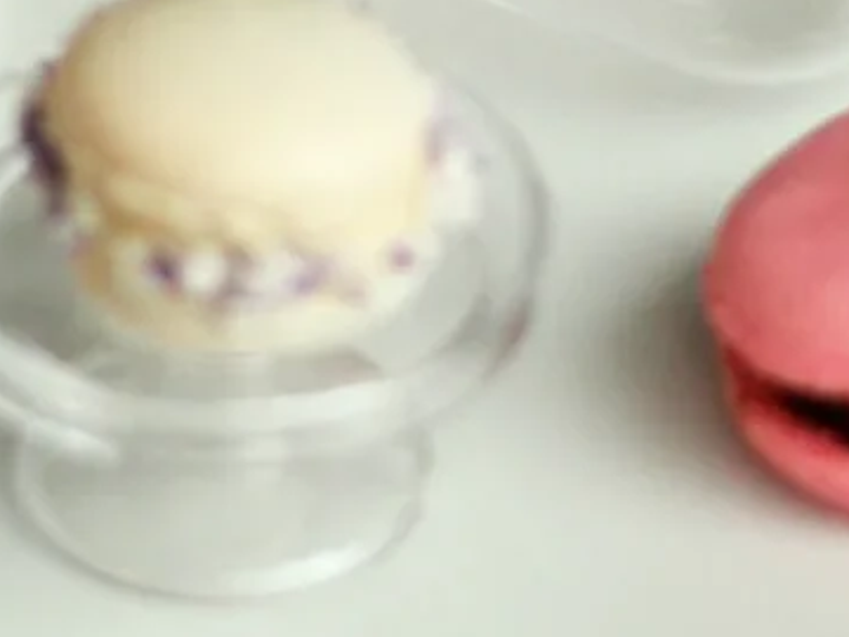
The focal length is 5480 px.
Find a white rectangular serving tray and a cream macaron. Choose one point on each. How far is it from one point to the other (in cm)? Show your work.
White rectangular serving tray: at (602, 449), depth ~ 51.5 cm
Cream macaron: at (246, 163), depth ~ 49.1 cm
Offset across the image ~ 4.3 cm
Depth offset = 51.5 - 49.1 = 2.4 cm
Distance = sqrt(offset across the image**2 + depth offset**2) = sqrt(4.3**2 + 2.4**2) = 4.9 cm
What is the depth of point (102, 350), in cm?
50.3
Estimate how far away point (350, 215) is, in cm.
49.4
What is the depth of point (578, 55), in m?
0.557
